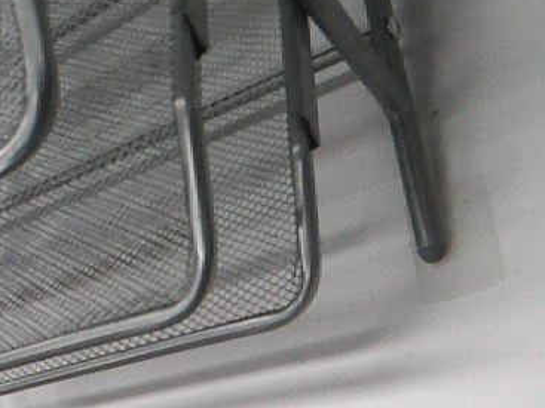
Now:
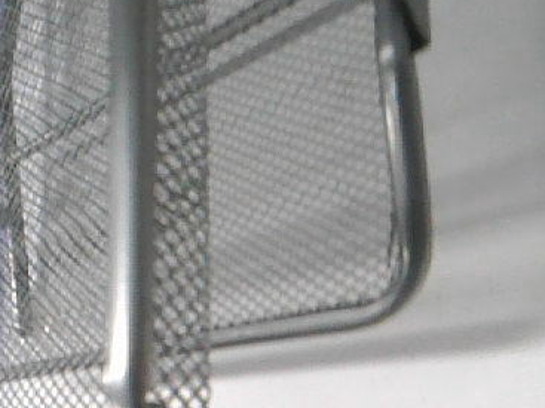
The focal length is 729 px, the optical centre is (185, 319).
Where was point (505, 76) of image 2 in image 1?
[355, 174]
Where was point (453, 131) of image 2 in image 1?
[323, 209]
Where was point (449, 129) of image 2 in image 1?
[320, 208]
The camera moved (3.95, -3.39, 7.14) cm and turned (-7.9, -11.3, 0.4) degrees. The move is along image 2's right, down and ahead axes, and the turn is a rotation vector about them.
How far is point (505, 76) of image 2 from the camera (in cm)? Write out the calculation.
Same point in image 1: (355, 174)
Lens distortion: small
Without the rotation = (355, 174) rotated by (7.9, 11.3, -0.4) degrees = (525, 49)
Parallax in y = 49 - 76 = -27 px
Pixels from centre = 49 - 319 = -270 px
Depth = (focal length * move down - pixels from centre * move ahead) / parallax = (729 * (-3.39) - (-270) * 7.14) / (-27) = (-2471.31 - (-1927.8)) / (-27) = -543.51 / (-27) = 20.1 cm
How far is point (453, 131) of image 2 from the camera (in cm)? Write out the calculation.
Same point in image 1: (323, 209)
Lens distortion: small
Without the rotation = (323, 209) rotated by (7.9, 11.3, -0.4) degrees = (486, 91)
Parallax in y = 91 - 131 = -40 px
Pixels from centre = 91 - 319 = -228 px
Depth = (focal length * move down - pixels from centre * move ahead) / parallax = (729 * (-3.39) - (-228) * 7.14) / (-40) = (-2471.31 - (-1627.92)) / (-40) = -843.39 / (-40) = 21.1 cm
